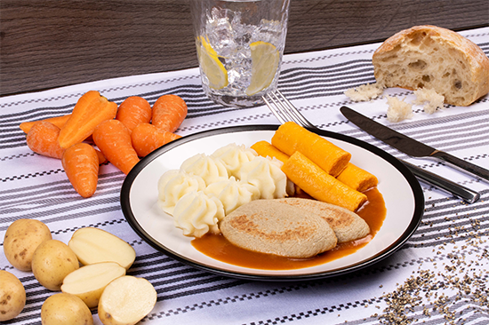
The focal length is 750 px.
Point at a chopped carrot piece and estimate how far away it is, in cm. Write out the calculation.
Location: (321, 183)
Edges: (285, 162), (361, 205)
Size in the image = sqrt((361 - 285)^2 + (205 - 162)^2) = 87 px
Actual size: about 8.0 cm
Depth = focal length * actual size / size in the image = 750 * 8.0 / 87 = 69.0 cm
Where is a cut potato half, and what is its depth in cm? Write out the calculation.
Location: (100, 248)
Edges: (70, 240), (135, 257)
Size in the image = sqrt((135 - 70)^2 + (257 - 240)^2) = 67 px
Actual size: about 5.5 cm
Depth = focal length * actual size / size in the image = 750 * 5.5 / 67 = 61.6 cm
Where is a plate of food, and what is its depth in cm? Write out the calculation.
Location: (257, 194)
Edges: (121, 197), (422, 213)
Size in the image = sqrt((422 - 121)^2 + (213 - 197)^2) = 301 px
Actual size: about 26.1 cm
Depth = focal length * actual size / size in the image = 750 * 26.1 / 301 = 65.0 cm
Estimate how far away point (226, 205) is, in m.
0.647
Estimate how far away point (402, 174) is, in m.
0.692
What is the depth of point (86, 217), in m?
0.702
